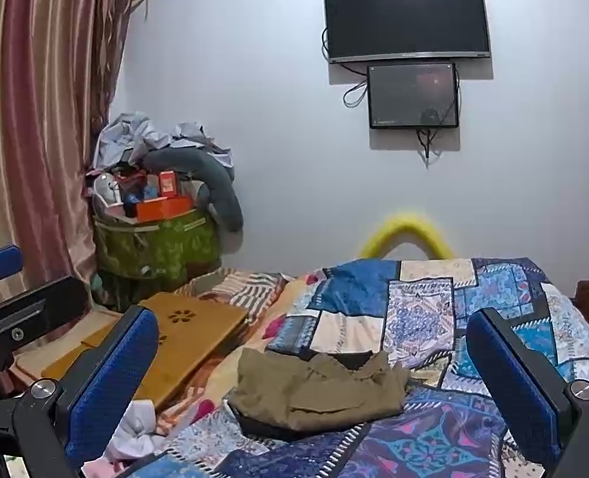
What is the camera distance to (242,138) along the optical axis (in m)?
1.86

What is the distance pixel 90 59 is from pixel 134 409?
1.98 m

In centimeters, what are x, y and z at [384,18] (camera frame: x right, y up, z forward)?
(38.9, 96.8, 137.4)

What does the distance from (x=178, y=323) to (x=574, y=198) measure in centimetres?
170.8

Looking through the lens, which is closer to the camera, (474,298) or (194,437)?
(194,437)

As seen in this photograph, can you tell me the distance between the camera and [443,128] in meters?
1.49

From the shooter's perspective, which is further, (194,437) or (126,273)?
(126,273)

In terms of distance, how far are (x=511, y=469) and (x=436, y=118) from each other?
4.557 ft

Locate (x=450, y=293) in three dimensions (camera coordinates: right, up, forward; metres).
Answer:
(0.389, -0.142, 0.862)

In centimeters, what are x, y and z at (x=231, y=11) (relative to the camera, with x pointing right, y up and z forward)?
(-35.3, 121.2, 168.5)

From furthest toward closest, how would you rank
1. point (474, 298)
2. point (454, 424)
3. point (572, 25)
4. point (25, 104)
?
1. point (25, 104)
2. point (572, 25)
3. point (474, 298)
4. point (454, 424)

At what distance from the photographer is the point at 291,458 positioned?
0.43m

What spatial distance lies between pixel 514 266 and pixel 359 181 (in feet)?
3.21

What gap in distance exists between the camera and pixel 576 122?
1.24 m

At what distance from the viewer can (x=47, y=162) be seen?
4.950ft

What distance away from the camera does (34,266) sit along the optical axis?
1424mm

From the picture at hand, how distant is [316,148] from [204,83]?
747 mm

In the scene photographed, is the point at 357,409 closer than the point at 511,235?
Yes

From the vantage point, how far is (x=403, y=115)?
1476 mm

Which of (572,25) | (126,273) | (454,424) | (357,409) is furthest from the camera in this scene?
(126,273)

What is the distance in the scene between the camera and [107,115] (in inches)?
76.84

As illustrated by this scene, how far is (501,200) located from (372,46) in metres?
0.91

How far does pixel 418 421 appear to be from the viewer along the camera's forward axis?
1.508 feet
